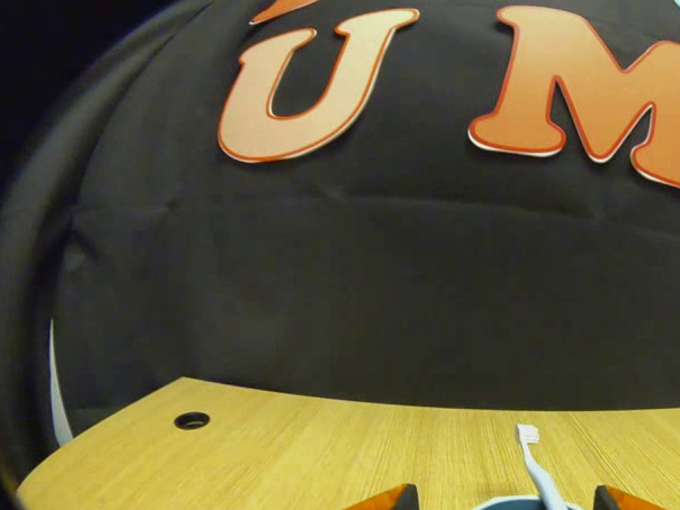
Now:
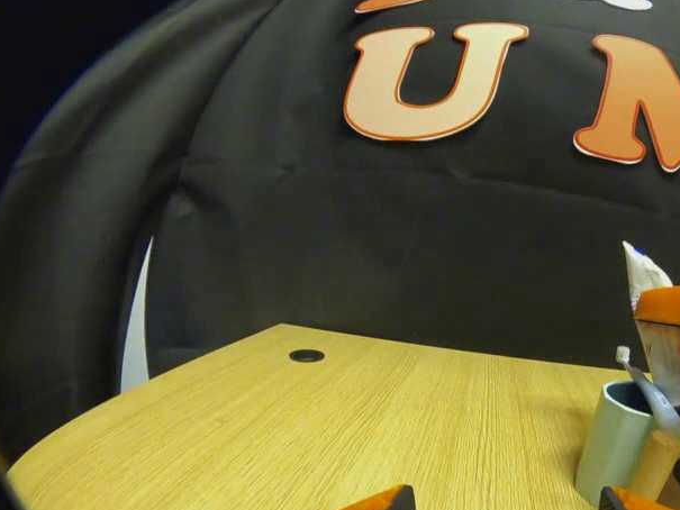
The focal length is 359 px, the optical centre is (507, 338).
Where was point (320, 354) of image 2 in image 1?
[206, 417]
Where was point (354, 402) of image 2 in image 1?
[221, 484]
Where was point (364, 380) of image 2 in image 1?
[240, 451]
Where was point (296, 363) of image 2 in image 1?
[178, 431]
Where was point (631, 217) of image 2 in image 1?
[552, 226]
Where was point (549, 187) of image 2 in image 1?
[441, 196]
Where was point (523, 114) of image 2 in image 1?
[406, 108]
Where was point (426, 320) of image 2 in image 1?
[318, 370]
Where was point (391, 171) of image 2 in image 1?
[262, 197]
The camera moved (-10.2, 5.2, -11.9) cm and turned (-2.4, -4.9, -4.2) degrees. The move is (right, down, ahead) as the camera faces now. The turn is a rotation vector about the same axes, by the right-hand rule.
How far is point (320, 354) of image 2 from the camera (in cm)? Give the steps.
In image 1: (206, 417)
Lens distortion: too large to triangulate
Depth by eye ~ 53.2 cm
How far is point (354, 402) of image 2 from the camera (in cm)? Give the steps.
In image 1: (221, 484)
Lens distortion: too large to triangulate
Depth by eye ~ 41.1 cm
